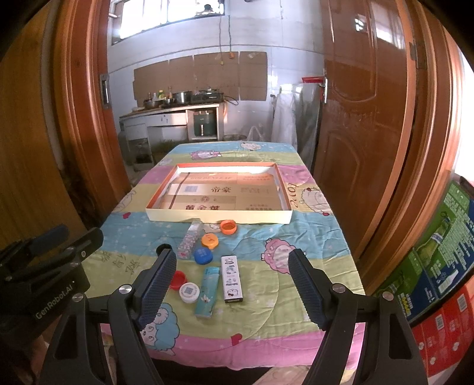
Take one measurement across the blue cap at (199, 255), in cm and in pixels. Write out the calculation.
Real size ≈ 3.1 cm
Opposite edges: (193, 255), (212, 255)
Size in pixels = 212 - 193 = 19 px
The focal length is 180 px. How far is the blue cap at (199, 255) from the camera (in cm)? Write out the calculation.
Depth = focal length × real size / size in pixels = 180 × 3.1 / 19 = 29.4 cm
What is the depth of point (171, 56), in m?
1.67
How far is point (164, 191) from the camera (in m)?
0.44
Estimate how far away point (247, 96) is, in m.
1.97
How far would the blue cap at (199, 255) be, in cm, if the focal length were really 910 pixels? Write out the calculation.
Depth = focal length × real size / size in pixels = 910 × 3.1 / 19 = 148.5 cm
